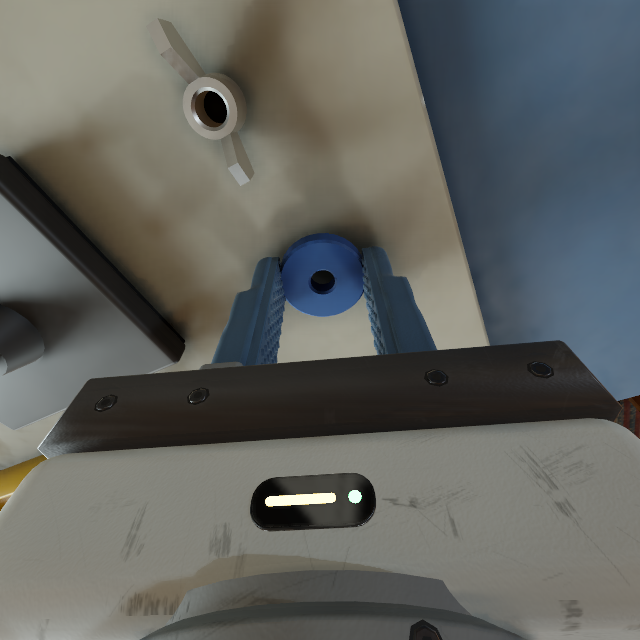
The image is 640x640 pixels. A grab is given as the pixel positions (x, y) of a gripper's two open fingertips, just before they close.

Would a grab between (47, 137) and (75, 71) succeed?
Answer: No

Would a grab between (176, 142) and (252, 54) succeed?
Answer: Yes

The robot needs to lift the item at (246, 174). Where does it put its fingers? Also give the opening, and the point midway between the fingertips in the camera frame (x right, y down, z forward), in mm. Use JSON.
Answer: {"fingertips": [[180, 147], [255, 57]], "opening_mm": 41, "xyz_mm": [-37, -76, 121]}

